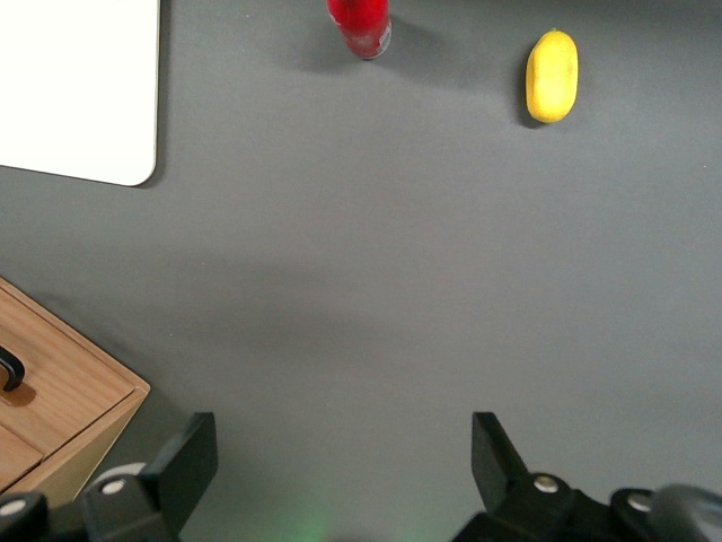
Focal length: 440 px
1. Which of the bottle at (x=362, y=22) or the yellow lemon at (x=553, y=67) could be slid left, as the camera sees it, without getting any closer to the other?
The bottle.
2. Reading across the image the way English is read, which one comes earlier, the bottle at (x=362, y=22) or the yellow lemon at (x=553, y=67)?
The bottle.
